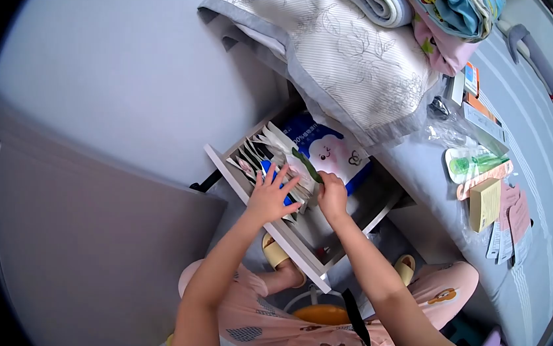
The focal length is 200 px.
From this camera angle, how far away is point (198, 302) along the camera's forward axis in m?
0.275

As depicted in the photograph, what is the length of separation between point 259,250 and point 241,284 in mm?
353

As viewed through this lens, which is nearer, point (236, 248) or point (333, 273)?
point (236, 248)

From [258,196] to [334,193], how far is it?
172 mm

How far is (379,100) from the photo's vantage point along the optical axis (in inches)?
9.86

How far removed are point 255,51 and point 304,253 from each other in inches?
20.14

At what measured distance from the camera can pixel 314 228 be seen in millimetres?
649

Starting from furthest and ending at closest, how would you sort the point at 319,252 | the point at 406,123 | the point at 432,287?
1. the point at 319,252
2. the point at 432,287
3. the point at 406,123

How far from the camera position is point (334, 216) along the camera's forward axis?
41.8cm

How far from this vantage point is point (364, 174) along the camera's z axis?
1.976 feet

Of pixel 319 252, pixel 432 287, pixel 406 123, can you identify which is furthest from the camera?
pixel 319 252

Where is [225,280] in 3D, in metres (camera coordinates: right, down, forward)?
(-0.095, 0.194, 0.325)

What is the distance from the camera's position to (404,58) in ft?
0.652

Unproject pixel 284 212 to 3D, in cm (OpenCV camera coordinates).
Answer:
(1.8, 8.9, 45.5)

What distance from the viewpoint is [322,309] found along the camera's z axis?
493 mm

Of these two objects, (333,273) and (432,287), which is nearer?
(432,287)

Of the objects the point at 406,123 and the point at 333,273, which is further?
the point at 333,273

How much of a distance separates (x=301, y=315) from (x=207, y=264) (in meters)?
0.369

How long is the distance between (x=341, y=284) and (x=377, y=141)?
629 mm

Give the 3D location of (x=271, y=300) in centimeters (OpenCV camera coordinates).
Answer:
(-2.9, 52.3, 71.9)

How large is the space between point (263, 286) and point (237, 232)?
0.231m

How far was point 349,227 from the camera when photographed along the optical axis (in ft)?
1.317

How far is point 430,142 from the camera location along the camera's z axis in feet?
0.993
